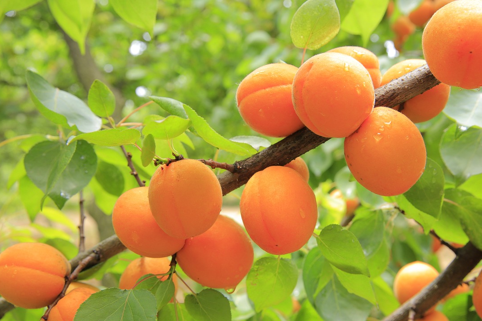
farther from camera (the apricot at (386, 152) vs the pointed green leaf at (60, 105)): pointed green leaf
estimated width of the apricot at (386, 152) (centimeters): 4
